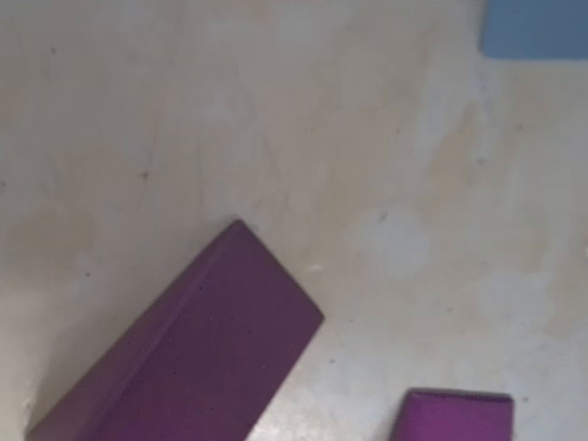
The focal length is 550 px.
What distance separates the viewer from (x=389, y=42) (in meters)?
0.109

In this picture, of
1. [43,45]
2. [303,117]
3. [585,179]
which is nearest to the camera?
[43,45]

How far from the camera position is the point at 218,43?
97 mm

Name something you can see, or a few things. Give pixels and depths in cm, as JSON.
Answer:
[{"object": "purple wedge", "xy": [179, 395], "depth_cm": 9.6}]

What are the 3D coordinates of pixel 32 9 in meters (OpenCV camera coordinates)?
(-0.041, -0.031, 0.084)

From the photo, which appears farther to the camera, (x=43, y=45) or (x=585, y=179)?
(x=585, y=179)

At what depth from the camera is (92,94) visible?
0.091m

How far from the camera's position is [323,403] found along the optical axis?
0.409 ft

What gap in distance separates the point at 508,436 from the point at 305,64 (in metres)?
0.091

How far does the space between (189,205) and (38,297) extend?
3.3 centimetres

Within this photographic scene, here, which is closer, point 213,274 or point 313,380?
point 213,274

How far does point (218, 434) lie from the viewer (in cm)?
10.0

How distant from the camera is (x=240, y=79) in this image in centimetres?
10.0

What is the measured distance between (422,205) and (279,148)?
0.032 m

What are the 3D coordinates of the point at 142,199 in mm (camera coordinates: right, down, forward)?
(-28, -4, 98)

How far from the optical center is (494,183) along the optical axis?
125 millimetres

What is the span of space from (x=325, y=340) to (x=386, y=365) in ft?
0.055

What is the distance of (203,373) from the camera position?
0.099 m
